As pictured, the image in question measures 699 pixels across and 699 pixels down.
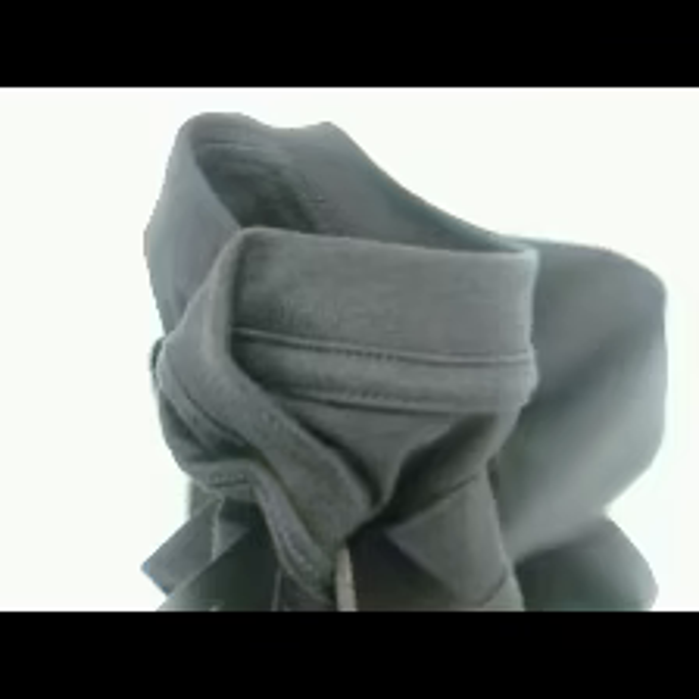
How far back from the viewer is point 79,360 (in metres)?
0.402

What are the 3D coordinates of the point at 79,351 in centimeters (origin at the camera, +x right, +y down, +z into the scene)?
(-12.6, -2.1, 40.2)

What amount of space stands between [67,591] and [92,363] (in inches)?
5.19

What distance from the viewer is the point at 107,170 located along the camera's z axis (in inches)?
15.56

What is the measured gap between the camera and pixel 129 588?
0.405 meters

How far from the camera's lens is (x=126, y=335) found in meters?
0.396

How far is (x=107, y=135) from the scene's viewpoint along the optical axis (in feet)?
1.296

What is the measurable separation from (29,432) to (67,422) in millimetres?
23

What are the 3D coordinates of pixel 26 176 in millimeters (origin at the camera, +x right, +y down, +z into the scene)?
(-156, -119, 403)

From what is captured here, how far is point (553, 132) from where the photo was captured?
342 millimetres

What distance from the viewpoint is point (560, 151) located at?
1.121ft

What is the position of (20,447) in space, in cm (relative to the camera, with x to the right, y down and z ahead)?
(-16.2, 3.4, 41.0)

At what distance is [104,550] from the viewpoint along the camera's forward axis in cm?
40.6

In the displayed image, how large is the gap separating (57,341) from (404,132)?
21.9 centimetres

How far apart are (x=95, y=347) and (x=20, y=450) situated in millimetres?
75

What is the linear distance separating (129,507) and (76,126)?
0.704 ft

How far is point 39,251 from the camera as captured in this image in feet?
1.323

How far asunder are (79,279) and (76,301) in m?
0.012
